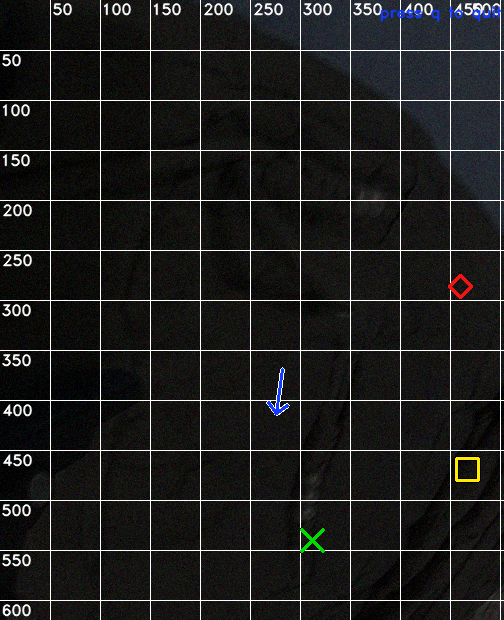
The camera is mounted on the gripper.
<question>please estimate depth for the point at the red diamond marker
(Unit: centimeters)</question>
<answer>~18.3 cm</answer>
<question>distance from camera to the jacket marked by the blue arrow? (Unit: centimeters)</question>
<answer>~15.5 cm</answer>
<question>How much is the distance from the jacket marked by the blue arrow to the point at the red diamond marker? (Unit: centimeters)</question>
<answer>~9.4 cm</answer>
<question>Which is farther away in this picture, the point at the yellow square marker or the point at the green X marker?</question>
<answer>The point at the yellow square marker</answer>
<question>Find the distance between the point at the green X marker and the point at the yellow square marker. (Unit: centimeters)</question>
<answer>~12.4 cm</answer>
